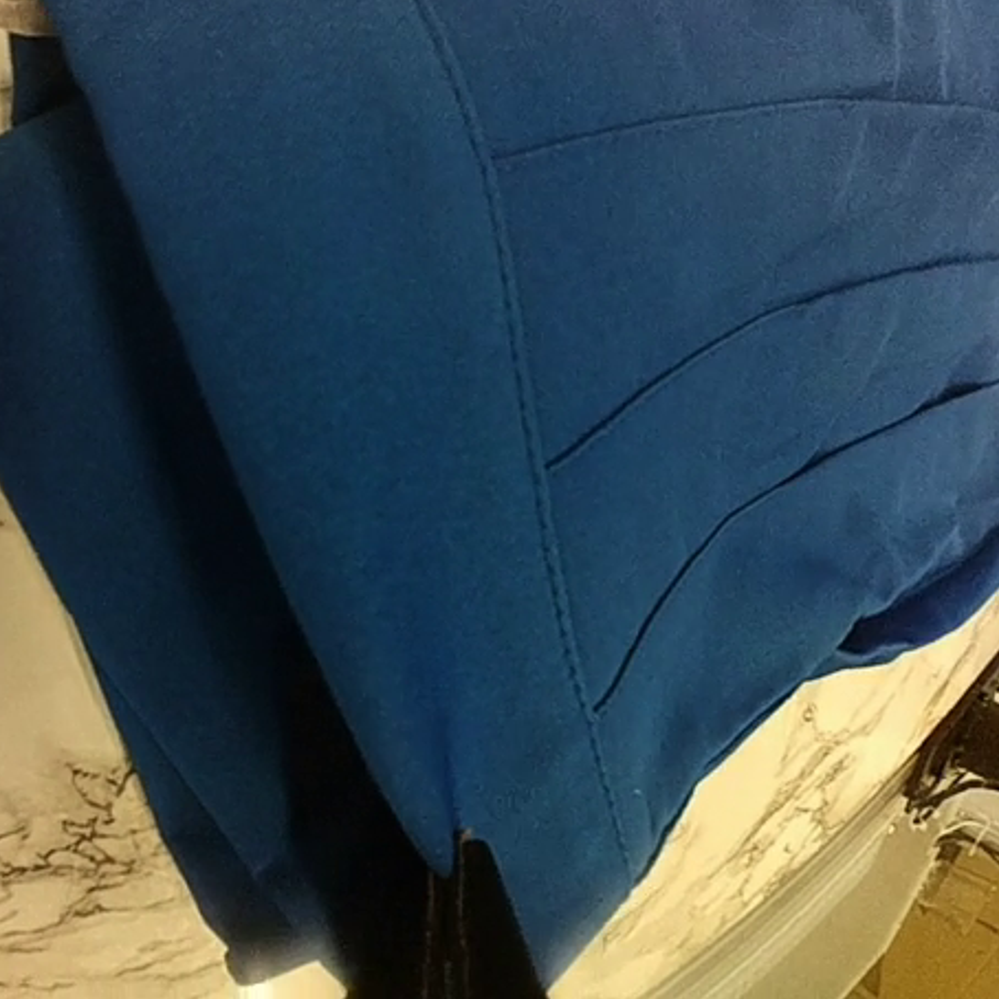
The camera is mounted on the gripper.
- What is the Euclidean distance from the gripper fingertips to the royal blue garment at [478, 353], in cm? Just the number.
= 8.2
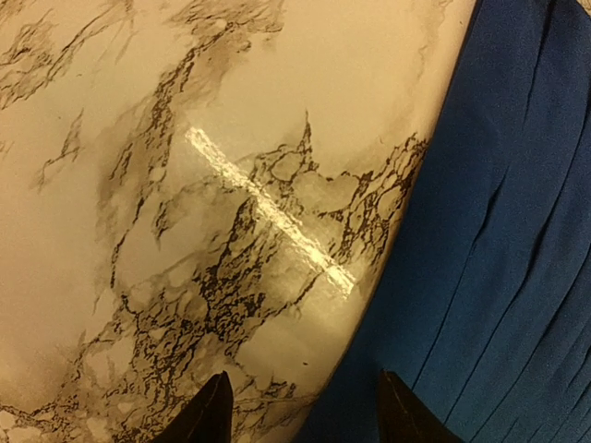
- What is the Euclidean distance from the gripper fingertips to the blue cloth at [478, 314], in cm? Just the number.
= 8.9
